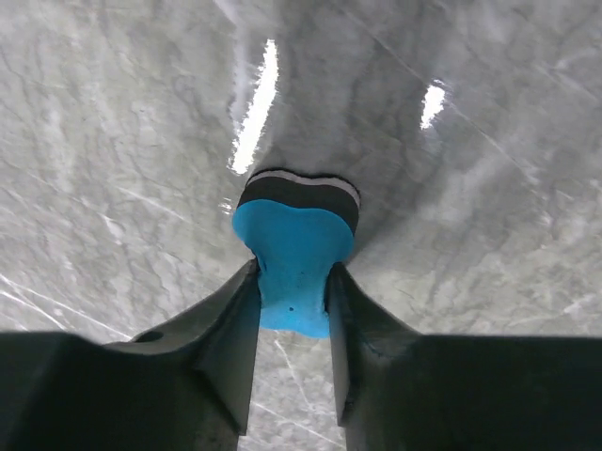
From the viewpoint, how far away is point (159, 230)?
15.2cm

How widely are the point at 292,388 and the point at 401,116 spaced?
0.198 metres

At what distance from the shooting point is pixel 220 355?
0.086 metres

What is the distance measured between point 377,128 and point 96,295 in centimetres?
17.7

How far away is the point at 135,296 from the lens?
0.192m

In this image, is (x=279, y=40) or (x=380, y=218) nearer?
(x=279, y=40)

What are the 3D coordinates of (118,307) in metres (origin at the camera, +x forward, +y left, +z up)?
(0.204, 0.105, -0.047)

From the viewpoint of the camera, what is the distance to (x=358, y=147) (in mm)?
111

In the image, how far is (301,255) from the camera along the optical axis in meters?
0.121

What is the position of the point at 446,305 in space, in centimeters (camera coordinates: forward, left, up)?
(15.6, -5.8, -3.5)

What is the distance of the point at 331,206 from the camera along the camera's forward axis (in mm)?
113

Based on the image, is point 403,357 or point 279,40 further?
point 279,40

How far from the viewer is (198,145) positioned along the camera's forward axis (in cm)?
12.0

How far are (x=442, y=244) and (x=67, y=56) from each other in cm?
13.3

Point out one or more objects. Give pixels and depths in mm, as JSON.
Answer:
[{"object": "small blue eraser", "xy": [293, 249], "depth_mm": 120}]

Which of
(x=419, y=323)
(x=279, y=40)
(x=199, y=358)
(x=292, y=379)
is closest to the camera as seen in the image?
(x=199, y=358)

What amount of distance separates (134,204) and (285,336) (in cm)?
10.1

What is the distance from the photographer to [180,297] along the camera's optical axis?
0.608ft
